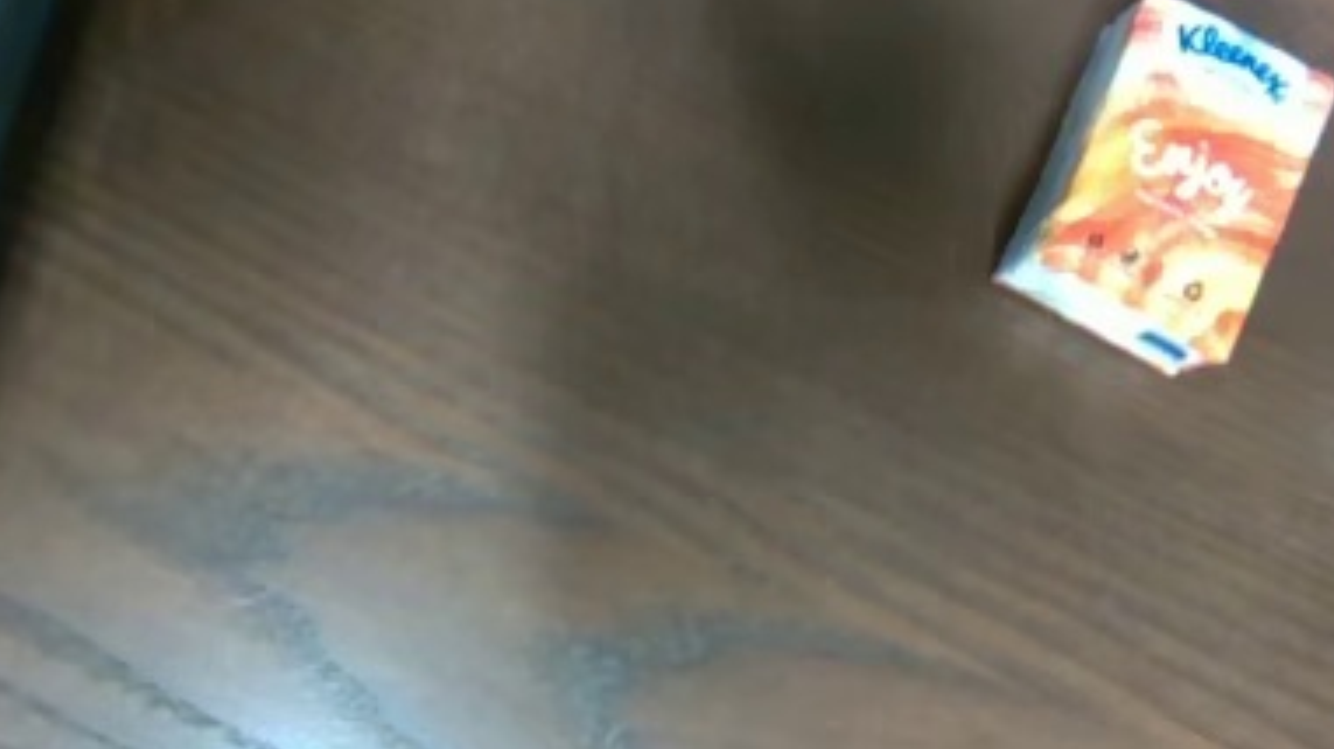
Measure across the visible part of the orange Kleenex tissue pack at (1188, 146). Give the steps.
True span ≈ 7.5 cm
Opposite edges: (1104, 337), (1240, 29)
Span in pixels = sqrt((1240 - 1104)^2 + (337 - 29)^2) = 337 px
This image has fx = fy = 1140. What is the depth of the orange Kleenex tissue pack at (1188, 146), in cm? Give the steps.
Depth = focal length * true span / span in pixels = 1140 * 7.5 / 337 = 25.4 cm
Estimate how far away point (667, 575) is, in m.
0.266
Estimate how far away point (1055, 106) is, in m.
0.282
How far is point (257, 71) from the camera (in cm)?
26.9
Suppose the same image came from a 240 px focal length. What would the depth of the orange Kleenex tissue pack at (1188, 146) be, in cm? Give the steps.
Depth = focal length * true span / span in pixels = 240 * 7.5 / 337 = 5.3 cm
